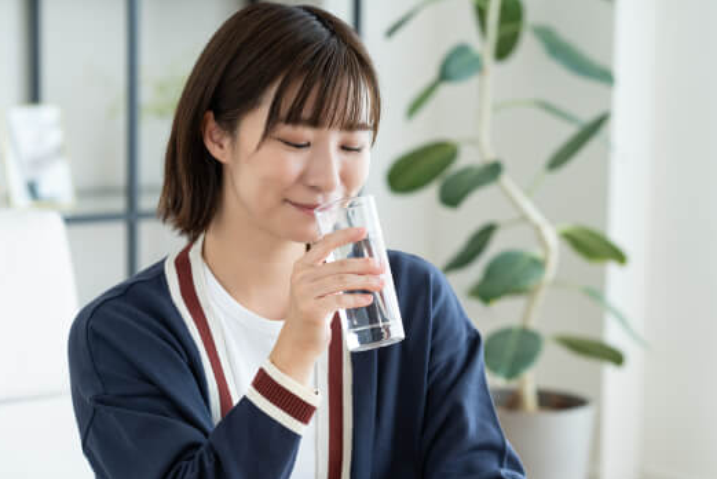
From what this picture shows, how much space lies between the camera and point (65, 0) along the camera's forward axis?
10.8 feet

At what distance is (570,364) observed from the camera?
3333mm

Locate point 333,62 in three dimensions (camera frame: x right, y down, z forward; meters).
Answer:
(-0.03, -0.19, 1.28)

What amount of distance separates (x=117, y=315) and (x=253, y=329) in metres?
0.16

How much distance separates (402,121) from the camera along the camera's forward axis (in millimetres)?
3723

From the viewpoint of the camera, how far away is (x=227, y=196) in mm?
1410

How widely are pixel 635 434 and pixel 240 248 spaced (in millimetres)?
2138

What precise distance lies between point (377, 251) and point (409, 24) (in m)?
2.64

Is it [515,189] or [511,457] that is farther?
[515,189]

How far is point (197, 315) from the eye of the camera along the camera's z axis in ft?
4.41

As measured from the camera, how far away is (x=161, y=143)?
11.6ft

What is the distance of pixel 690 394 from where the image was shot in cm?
314

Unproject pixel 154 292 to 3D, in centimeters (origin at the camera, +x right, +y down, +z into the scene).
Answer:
(-23, 6, 135)

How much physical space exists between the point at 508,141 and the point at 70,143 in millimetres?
1271

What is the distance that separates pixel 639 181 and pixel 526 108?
1.41 ft

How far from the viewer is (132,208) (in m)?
3.04

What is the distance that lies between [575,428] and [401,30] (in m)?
1.43

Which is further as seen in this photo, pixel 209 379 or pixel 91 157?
pixel 91 157

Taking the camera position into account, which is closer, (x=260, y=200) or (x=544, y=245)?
(x=260, y=200)

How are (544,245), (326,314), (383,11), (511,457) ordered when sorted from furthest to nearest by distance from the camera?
1. (383,11)
2. (544,245)
3. (511,457)
4. (326,314)

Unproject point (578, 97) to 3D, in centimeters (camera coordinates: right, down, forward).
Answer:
(60, -39, 320)

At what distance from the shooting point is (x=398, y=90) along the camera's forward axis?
3.69m

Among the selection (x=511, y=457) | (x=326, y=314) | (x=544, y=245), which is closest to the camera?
(x=326, y=314)
